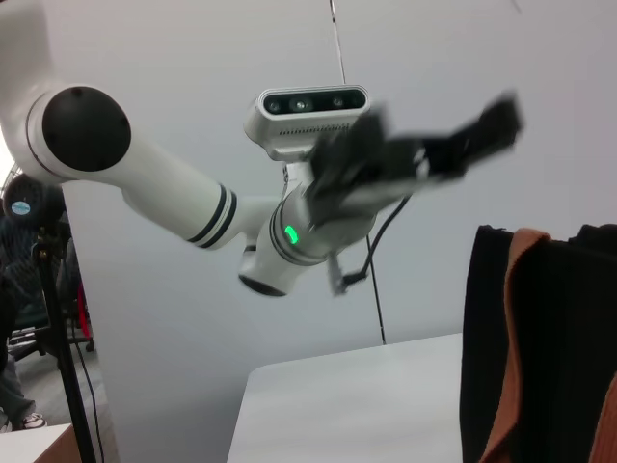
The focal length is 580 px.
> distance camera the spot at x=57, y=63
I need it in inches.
30.9 inches
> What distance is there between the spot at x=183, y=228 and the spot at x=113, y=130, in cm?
10.2 centimetres
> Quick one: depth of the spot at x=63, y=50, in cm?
78.4 centimetres
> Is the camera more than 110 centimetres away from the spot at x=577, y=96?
No
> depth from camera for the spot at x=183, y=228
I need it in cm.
49.5 centimetres
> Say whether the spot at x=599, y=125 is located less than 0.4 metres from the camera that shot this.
No
